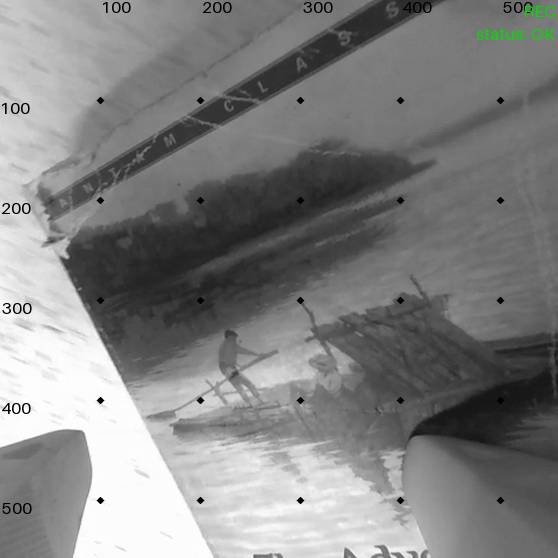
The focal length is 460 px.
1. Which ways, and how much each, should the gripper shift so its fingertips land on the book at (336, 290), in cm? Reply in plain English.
Travel 1.5 cm to the right, 3.4 cm up and 0.6 cm forward.
